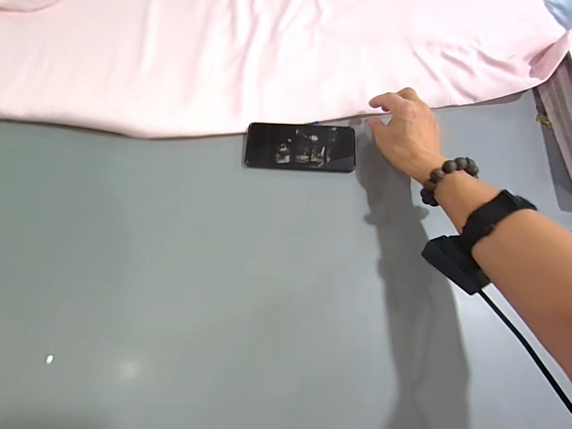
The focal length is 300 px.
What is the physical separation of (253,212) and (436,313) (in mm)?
264

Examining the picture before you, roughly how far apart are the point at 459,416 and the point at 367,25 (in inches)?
25.56

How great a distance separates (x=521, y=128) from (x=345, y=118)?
0.292 meters

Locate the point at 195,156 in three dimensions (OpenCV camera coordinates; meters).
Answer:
(-0.130, -0.083, 0.425)

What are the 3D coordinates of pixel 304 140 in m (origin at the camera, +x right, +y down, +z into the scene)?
(0.029, -0.114, 0.459)

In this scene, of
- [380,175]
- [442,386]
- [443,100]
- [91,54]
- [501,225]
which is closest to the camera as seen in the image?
[501,225]

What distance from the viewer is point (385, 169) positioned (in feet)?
1.464

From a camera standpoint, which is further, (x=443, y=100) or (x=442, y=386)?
(x=443, y=100)

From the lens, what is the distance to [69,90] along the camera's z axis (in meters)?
0.498

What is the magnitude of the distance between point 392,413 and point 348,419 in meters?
0.049

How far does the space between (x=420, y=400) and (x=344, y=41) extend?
580mm

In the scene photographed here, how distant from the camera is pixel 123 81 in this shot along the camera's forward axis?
51.3 cm

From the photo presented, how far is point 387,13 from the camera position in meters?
0.607

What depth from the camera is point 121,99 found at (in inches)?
19.20

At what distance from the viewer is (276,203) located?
1.380ft

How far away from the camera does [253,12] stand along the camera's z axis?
1.999 feet

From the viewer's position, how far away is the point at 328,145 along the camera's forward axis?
0.456 meters

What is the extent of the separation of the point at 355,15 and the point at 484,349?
0.624 m

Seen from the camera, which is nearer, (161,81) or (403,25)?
(161,81)

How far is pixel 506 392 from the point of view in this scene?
327 millimetres

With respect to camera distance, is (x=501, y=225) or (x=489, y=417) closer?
(x=501, y=225)

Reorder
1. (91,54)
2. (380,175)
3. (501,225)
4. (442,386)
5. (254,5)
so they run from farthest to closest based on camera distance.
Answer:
(254,5) → (91,54) → (380,175) → (442,386) → (501,225)

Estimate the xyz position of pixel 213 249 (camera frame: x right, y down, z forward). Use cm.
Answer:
(-9.6, 4.7, 39.4)
